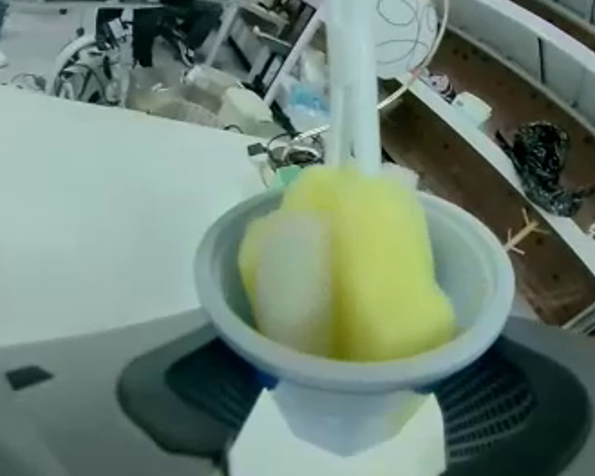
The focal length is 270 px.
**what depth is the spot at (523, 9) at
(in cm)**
about 48.3cm

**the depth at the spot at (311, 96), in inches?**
about 50.5in

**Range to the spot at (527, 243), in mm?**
about 1126mm

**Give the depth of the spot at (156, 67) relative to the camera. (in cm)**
about 175.7cm

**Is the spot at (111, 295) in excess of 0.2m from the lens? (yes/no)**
yes

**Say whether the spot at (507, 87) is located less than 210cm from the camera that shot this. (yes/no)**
yes

